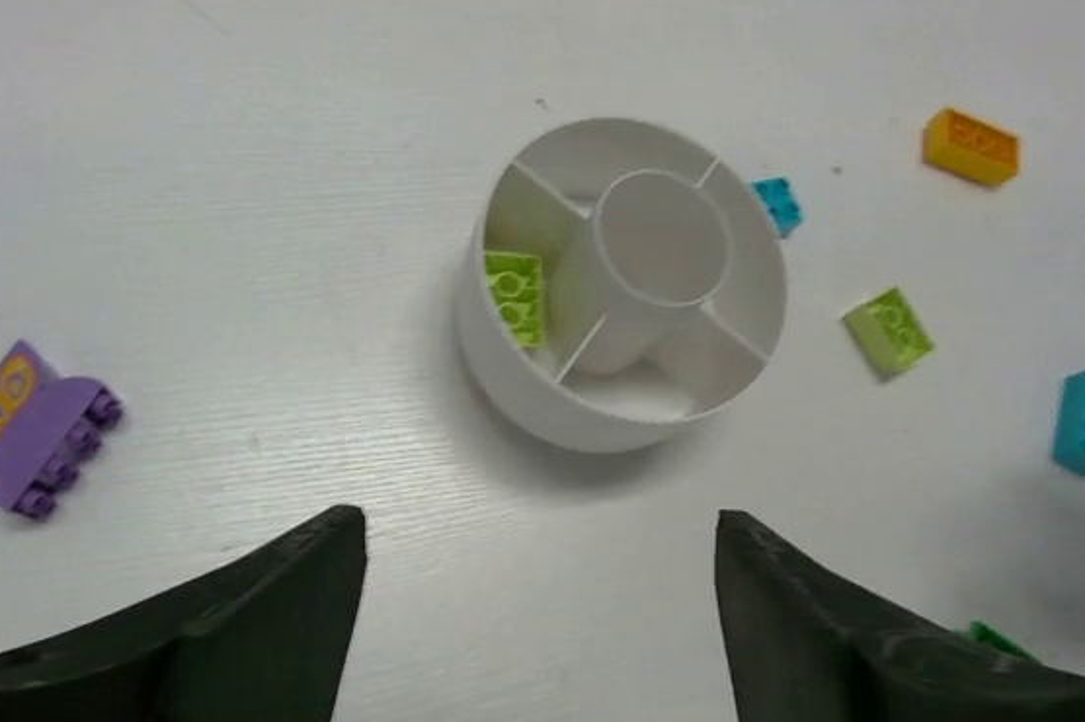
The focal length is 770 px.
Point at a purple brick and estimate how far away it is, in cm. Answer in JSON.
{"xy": [43, 440], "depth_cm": 31.3}
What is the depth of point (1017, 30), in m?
0.605
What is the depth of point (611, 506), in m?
0.412
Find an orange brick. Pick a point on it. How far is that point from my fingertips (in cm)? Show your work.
Where the fingertips would meet: pixel (537, 523), depth ≈ 14.9 cm
Orange brick: pixel (972, 147), depth ≈ 53.0 cm
Ahead = object depth - fingertip depth = 53.0 - 14.9 = 38.1 cm
Right of the fingertips ≈ 29.0 cm
Down from the fingertips ≈ -21.9 cm
Straight-line distance = √(ahead² + right² + down²) = √(38.1² + 29.0² + (-21.9)²) = 52.7 cm
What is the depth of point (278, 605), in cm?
10.7
